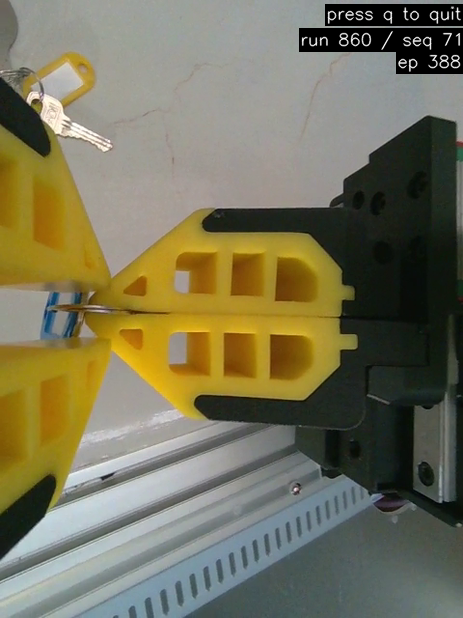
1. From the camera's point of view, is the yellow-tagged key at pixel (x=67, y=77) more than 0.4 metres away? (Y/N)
N
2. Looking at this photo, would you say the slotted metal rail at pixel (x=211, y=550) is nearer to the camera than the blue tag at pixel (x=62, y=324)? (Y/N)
N
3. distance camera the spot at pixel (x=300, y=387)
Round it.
Depth: 0.09 metres.
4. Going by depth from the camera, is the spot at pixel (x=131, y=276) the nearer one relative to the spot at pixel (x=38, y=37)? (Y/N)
Y
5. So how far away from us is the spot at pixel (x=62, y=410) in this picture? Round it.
Somewhere near 0.07 metres.
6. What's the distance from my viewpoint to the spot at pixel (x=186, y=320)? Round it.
Close to 0.09 metres.
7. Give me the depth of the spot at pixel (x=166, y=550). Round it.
Approximately 0.26 metres.
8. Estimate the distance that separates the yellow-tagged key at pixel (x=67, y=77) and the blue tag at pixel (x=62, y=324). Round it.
Best guess: 0.21 metres.
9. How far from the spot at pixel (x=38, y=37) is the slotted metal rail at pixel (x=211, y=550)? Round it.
That's roughly 0.36 metres.
